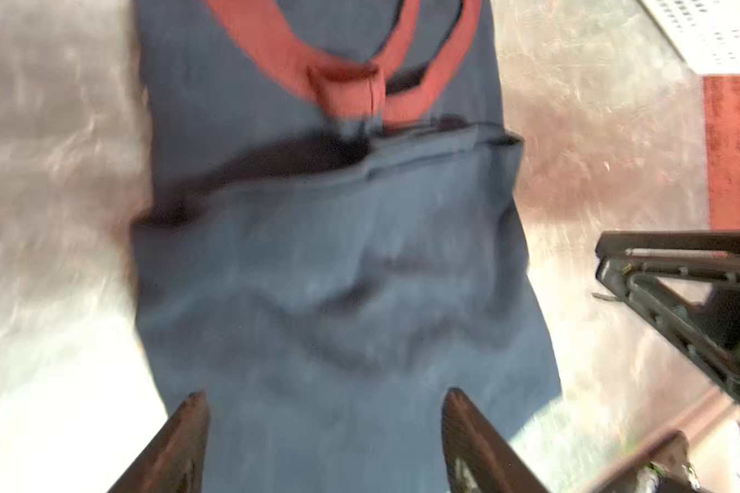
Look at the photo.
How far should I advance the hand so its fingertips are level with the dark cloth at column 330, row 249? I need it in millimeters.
98 mm
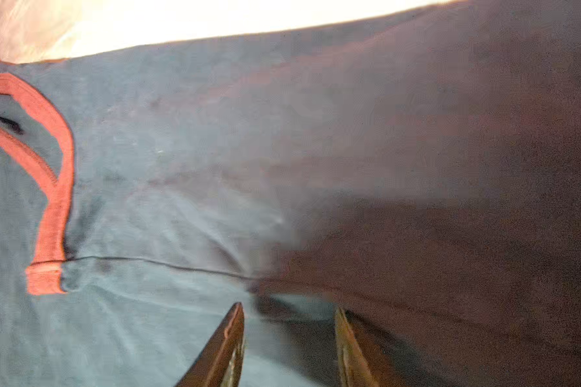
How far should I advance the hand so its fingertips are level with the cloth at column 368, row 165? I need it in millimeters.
31 mm
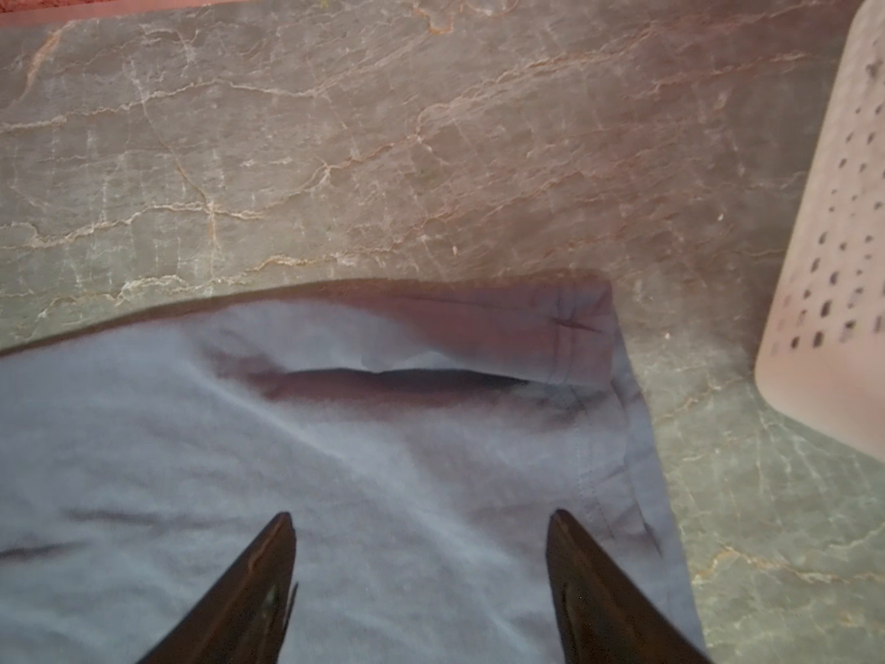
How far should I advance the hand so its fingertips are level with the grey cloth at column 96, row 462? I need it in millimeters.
87 mm
